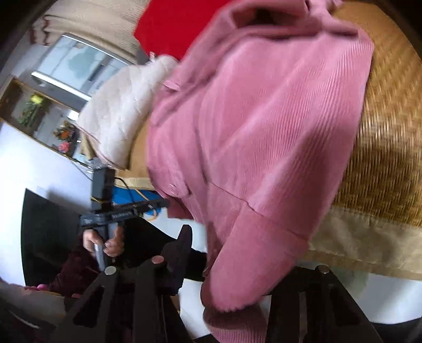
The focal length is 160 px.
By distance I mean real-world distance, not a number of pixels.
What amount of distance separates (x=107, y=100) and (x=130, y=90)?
146 mm

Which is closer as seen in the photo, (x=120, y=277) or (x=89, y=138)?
(x=120, y=277)

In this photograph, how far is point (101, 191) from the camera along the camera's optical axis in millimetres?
221

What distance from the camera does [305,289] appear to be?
58 millimetres

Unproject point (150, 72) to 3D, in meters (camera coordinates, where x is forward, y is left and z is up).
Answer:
(0.559, 0.286, 0.508)

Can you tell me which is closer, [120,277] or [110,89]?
[120,277]

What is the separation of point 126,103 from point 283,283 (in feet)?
2.996

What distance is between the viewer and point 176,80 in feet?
0.781

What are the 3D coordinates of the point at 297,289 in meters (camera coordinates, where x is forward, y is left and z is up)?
(0.060, -0.041, -0.051)

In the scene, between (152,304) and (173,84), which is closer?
(152,304)

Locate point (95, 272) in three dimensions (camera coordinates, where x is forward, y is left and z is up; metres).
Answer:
(0.217, 0.229, -0.169)

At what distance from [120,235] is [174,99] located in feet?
0.789

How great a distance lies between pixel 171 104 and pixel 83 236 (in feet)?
0.891

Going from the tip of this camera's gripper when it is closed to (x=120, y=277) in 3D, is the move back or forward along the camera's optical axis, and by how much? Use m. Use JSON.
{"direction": "back", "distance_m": 0.068}

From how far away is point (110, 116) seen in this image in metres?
0.666

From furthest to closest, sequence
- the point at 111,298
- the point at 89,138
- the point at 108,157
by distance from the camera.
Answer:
the point at 89,138, the point at 108,157, the point at 111,298

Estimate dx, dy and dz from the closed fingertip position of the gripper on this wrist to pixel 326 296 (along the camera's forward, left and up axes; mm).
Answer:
(-82, -50, -14)

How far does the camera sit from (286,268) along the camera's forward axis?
0.206 ft

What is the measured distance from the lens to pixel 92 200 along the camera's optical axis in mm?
226

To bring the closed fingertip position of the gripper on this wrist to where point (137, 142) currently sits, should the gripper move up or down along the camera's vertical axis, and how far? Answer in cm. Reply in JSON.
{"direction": "up", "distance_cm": 19.2}

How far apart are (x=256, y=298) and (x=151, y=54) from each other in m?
1.115

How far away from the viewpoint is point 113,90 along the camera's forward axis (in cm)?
69.1

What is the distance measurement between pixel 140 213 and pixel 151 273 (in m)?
0.201

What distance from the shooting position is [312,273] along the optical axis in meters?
0.065

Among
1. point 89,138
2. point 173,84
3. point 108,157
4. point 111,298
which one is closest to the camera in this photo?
point 111,298

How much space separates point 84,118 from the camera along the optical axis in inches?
25.69

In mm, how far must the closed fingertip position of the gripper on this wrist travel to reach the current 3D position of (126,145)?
552
